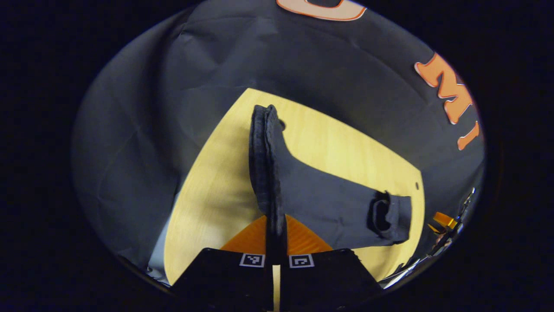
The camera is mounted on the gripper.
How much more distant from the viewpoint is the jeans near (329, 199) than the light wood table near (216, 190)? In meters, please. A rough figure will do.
0.05 m
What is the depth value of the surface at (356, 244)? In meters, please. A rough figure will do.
0.27 m
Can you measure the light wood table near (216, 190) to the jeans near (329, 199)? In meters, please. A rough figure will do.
0.28 m
